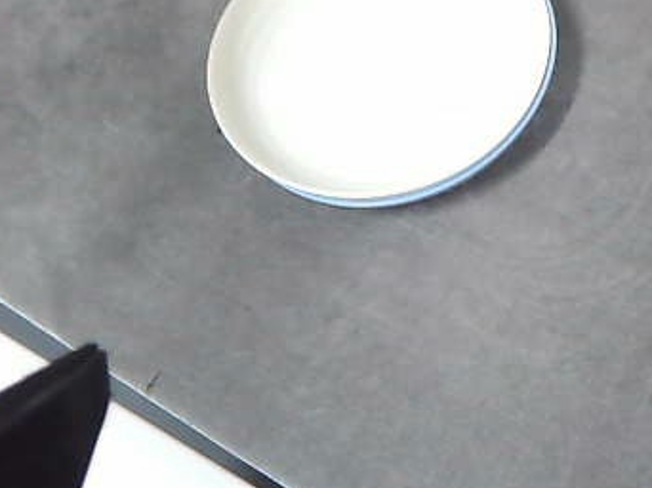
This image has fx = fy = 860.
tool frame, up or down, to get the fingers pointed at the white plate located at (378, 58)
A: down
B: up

A

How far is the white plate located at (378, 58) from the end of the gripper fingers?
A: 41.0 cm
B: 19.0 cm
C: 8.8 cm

A

